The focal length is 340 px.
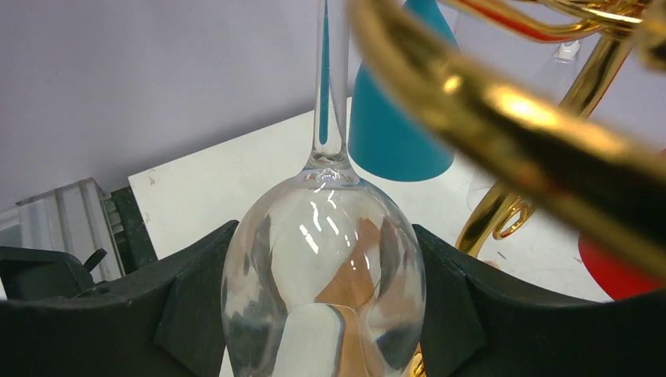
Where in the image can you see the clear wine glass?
(326, 212)

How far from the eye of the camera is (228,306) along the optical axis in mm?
96

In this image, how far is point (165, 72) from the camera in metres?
0.454

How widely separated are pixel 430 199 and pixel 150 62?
414 mm

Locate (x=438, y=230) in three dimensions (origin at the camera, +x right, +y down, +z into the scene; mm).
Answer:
(138, 54, 435)

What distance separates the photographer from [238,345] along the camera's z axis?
0.093 meters

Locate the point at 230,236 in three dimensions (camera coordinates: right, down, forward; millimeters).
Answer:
(-37, 18, 125)

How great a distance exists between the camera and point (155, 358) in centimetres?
7.3

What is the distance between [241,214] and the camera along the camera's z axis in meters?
0.451

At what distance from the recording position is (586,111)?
0.393 feet

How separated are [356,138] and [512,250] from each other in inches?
11.27

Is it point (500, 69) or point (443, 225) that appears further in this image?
point (500, 69)

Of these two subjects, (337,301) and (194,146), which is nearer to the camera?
(337,301)

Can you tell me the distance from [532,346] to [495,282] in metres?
0.026

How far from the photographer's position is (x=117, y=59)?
414mm

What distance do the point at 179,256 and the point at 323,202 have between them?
0.047 m

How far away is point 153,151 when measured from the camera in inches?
20.29

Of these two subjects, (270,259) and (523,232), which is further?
(523,232)
